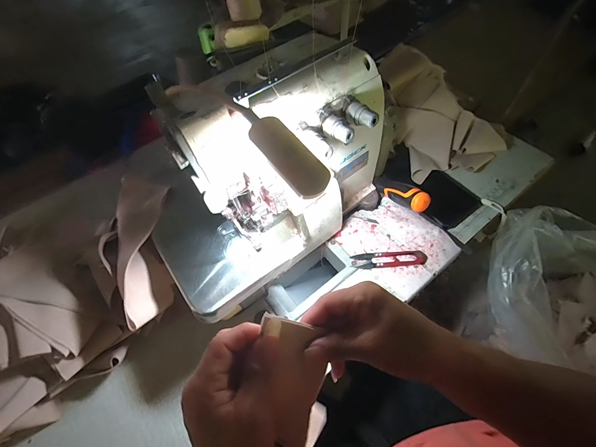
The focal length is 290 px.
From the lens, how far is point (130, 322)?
29.9cm

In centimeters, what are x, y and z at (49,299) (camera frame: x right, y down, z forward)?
(-28.7, 8.7, 33.4)

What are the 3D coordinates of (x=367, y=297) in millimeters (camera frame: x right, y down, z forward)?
(52, 55, 217)

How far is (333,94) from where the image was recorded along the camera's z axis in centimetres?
30.1

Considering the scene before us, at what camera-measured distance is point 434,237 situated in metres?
0.423

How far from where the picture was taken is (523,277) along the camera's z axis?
0.350 m

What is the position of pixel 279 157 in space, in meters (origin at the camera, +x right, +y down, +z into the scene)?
(-0.014, -0.052, 0.226)

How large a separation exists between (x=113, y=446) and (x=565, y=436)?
1.389 feet

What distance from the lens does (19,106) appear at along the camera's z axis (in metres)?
1.454

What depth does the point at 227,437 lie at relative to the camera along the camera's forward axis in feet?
0.547

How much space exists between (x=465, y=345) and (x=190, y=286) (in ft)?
0.843

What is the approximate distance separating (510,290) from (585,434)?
17.6 centimetres

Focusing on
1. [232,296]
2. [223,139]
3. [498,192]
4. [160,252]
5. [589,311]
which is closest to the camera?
[223,139]

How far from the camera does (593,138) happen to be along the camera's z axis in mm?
1380

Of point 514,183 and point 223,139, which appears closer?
point 223,139

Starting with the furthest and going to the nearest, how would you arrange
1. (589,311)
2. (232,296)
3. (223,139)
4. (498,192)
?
(498,192) → (589,311) → (232,296) → (223,139)

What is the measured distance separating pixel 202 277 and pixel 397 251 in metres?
0.275

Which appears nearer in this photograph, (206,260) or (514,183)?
(206,260)

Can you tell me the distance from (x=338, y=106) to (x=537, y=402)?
0.305 m

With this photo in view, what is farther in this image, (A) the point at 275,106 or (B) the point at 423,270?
(B) the point at 423,270

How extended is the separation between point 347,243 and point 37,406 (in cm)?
42.1

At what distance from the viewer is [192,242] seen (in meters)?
0.335

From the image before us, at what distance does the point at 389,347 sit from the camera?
202mm
